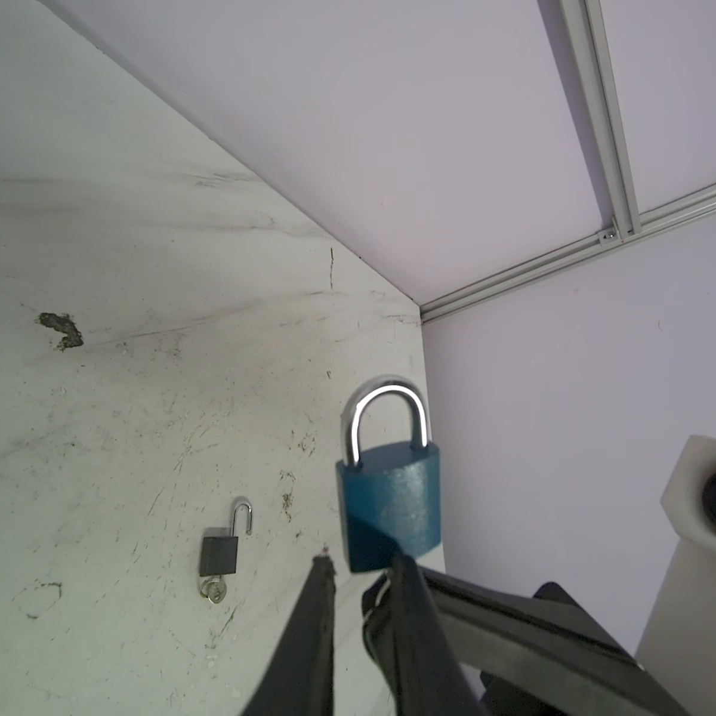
in-plane offset from the tool axis to the steel shackle at x=351, y=456 = 0.3 centimetres to the left, 2.6 centimetres up
fingertip centering move for the blue padlock at x=387, y=475 = 0.5 centimetres to the right, 2.4 centimetres up
fingers to the steel shackle at x=351, y=456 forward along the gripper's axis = 1.2 centimetres
forward distance from the gripper tips along the tool axis to the blue padlock at x=387, y=475 = 0.8 centimetres
